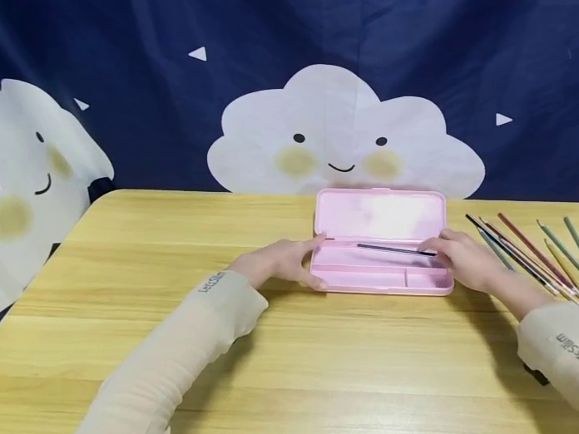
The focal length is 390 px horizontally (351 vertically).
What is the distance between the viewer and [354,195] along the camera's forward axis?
1.970ft

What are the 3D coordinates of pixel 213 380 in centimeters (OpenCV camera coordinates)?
(-8.5, 20.9, 47.7)

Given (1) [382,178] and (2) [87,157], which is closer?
(1) [382,178]

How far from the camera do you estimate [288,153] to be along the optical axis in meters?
0.633

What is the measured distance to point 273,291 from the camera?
55.7 cm

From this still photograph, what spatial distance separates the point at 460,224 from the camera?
60.7cm

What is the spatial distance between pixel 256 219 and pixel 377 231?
19.8 cm

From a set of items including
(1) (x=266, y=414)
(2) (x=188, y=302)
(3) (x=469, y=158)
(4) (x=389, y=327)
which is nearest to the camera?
(2) (x=188, y=302)

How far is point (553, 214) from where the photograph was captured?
59.6cm

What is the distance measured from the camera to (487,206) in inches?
24.46

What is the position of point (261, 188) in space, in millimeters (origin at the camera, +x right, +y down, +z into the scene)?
(-47, -55, 697)

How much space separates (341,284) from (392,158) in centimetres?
23.6

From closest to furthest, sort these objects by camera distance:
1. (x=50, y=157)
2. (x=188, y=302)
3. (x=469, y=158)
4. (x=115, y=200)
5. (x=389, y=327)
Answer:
(x=188, y=302) → (x=389, y=327) → (x=469, y=158) → (x=50, y=157) → (x=115, y=200)

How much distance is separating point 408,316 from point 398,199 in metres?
0.196

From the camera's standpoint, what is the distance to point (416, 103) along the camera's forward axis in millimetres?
529

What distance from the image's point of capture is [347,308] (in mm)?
520

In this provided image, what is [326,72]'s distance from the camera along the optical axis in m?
0.507

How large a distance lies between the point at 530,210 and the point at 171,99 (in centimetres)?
60.1

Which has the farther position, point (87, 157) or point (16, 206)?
point (87, 157)

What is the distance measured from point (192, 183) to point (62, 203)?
0.193m

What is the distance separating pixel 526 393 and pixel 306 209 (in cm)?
41.6

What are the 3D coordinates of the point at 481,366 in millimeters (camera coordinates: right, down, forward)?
(227, 198, 446)
